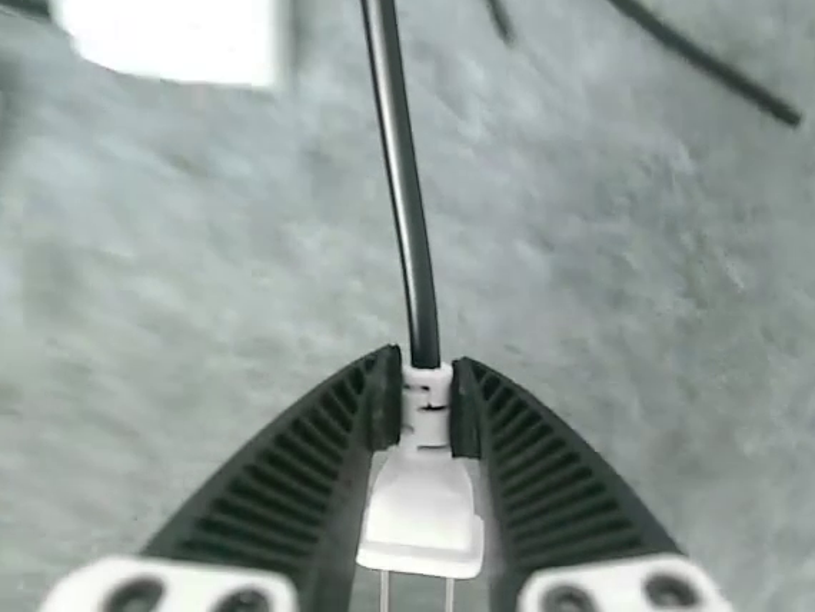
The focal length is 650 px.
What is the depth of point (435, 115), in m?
0.209
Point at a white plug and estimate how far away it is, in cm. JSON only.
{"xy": [422, 505], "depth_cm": 12.8}
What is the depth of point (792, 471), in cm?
24.0
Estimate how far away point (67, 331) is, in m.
0.209
